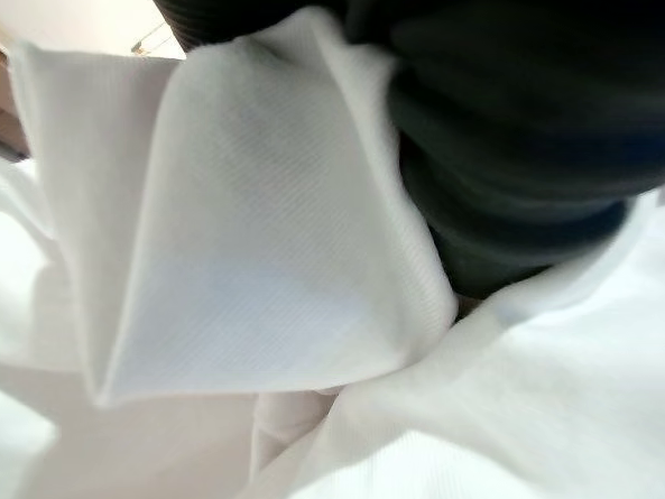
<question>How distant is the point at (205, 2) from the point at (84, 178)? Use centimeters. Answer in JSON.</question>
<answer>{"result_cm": 3.9}</answer>
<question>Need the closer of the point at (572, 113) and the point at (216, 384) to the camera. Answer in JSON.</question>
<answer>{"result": "point at (572, 113)"}</answer>
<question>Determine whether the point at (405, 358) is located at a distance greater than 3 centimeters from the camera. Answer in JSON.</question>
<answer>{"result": true}</answer>
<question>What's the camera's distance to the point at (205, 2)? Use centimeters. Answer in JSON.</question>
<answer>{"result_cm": 6.3}</answer>
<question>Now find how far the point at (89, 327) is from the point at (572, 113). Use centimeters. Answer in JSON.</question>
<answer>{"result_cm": 8.6}</answer>
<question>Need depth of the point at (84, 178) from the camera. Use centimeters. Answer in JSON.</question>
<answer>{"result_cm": 6.8}</answer>
